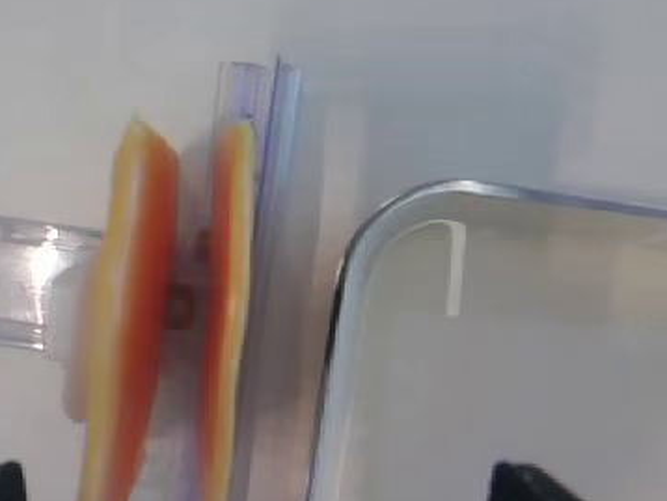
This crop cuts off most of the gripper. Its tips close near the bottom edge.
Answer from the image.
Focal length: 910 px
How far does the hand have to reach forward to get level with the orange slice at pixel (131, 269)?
Approx. 0.043 m.
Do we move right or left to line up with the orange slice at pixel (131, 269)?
Left.
